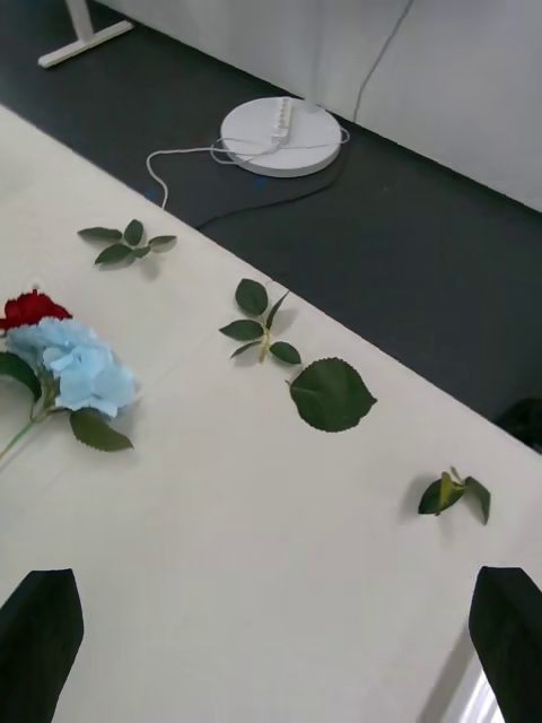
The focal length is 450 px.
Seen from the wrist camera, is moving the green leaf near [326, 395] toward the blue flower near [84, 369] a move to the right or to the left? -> Left.
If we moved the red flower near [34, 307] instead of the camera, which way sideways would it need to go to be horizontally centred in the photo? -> Right.
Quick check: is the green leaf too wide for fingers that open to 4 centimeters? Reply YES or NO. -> YES.
